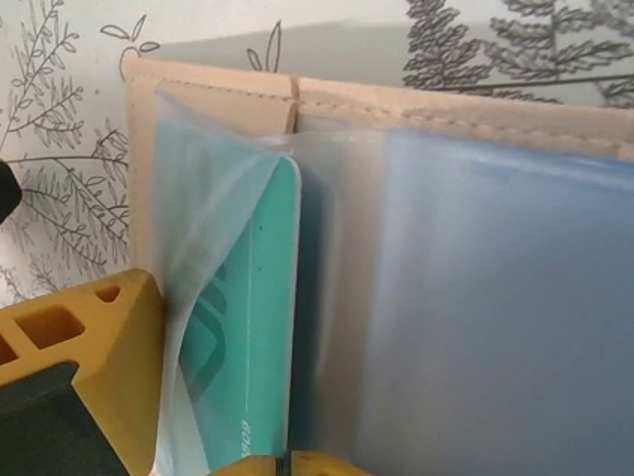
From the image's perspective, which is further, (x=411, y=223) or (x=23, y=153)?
(x=23, y=153)

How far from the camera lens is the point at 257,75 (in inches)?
4.15

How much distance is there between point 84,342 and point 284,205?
4.3cm

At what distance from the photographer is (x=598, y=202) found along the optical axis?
0.07m

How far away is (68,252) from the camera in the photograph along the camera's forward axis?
0.543 ft

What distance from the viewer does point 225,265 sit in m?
0.11

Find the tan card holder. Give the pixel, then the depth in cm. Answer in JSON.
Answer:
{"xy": [219, 74], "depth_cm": 11.2}

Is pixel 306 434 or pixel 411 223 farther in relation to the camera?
pixel 306 434

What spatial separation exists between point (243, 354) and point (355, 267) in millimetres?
28

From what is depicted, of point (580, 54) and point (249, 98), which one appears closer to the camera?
point (580, 54)

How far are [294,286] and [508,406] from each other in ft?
0.12

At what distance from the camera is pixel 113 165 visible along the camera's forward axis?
0.14 meters

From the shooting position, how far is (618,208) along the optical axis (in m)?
0.07

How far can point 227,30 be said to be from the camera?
0.11 m

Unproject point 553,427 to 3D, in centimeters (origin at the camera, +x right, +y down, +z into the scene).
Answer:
(3.0, 2.4, 7.4)

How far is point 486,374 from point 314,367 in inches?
1.29

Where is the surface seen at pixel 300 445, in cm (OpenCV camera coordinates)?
(-0.3, 3.9, 10.8)

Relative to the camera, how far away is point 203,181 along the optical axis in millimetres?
112

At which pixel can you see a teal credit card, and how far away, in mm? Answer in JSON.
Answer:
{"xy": [252, 303], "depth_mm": 101}
